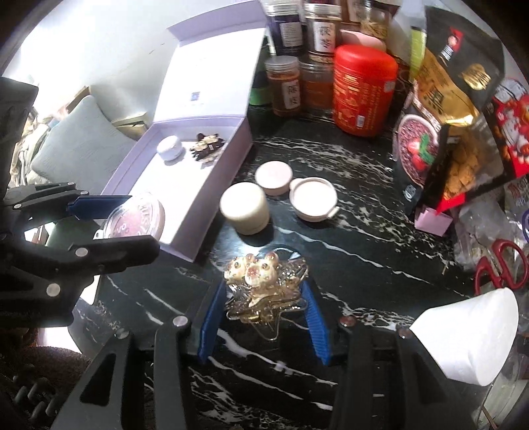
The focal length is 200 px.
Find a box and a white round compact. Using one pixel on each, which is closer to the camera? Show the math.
Box: pixel (206, 87), depth: about 29.1 cm
White round compact: pixel (313, 196), depth: about 24.9 cm
Depths: 24.9 < 29.1
Answer: white round compact
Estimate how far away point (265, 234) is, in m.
0.261
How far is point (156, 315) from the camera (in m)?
0.237
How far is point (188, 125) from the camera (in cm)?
33.4
